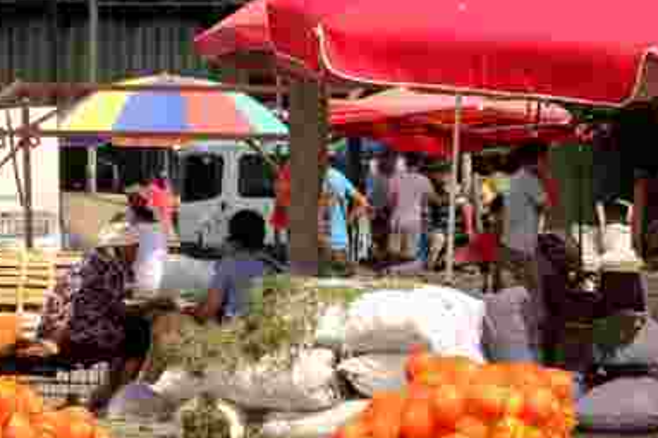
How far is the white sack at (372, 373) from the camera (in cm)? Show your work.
Edge pixels: (338, 374), (405, 374)
Real span ≈ 36.7 cm
Span in pixels = 405 - 338 = 67 px
Focal length ≈ 2550 px
Distance = focal length · real span / span in pixels = 2550 · 36.7 / 67 = 1396.8 cm
